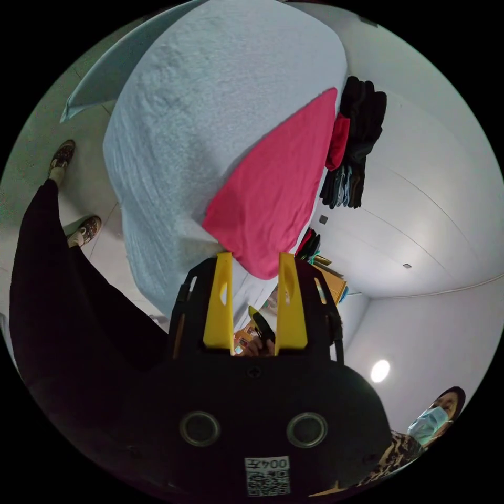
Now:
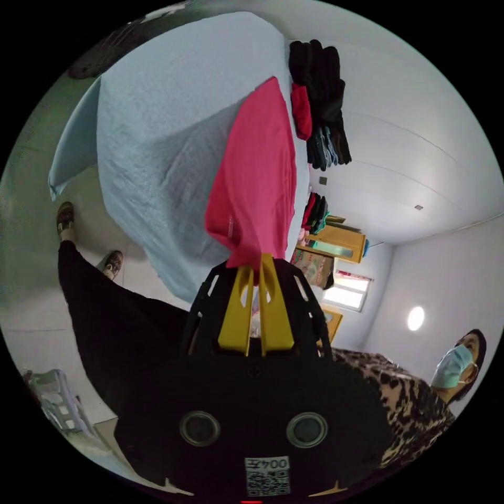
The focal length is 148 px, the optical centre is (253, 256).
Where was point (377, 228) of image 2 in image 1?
[360, 278]
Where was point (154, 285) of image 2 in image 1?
[121, 272]
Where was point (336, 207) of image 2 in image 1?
[327, 249]
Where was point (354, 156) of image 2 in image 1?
[363, 203]
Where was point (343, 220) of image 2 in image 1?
[329, 262]
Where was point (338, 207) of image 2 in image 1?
[328, 248]
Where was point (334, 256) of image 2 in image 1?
hidden
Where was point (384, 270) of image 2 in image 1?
[356, 319]
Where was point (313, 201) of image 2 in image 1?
[308, 236]
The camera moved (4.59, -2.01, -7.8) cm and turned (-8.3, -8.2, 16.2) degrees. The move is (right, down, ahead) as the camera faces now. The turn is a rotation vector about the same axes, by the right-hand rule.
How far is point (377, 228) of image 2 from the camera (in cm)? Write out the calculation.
Same point in image 1: (360, 278)
Lens distortion: too large to triangulate
Depth ≈ 209.6 cm
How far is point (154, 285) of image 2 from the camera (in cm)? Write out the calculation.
Same point in image 1: (121, 272)
Lens distortion: too large to triangulate
Depth ≈ 87.2 cm
